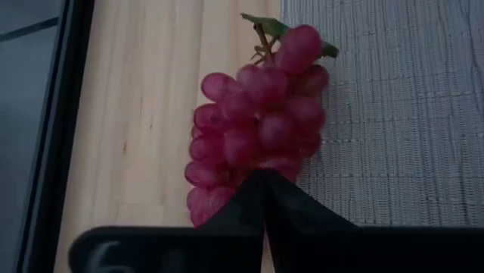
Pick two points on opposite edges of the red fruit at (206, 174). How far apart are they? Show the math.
True size ~ 1.2 cm
Edges: (204, 188), (208, 164)
Apparent size = sqrt((208 - 204)**2 + (188 - 164)**2) = 24 px
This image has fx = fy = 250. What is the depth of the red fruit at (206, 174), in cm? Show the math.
Distance = focal length * true size / apparent size = 250 * 1.2 / 24 = 12.5 cm
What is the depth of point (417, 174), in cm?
12.4
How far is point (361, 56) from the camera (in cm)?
14.6
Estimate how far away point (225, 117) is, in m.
0.118
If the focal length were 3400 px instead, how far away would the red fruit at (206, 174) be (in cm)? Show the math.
Distance = focal length * true size / apparent size = 3400 * 1.2 / 24 = 170.0 cm
